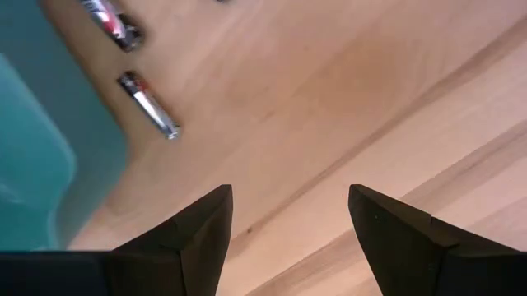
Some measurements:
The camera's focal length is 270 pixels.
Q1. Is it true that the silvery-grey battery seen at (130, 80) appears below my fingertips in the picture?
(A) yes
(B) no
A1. B

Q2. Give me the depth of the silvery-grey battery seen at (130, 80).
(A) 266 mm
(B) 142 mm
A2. B

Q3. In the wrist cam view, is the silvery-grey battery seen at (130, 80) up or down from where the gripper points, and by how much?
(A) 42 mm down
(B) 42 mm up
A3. B

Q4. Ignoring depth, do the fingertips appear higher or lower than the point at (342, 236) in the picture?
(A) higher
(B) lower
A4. A

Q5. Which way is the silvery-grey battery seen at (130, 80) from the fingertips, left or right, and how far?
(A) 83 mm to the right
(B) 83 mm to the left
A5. B

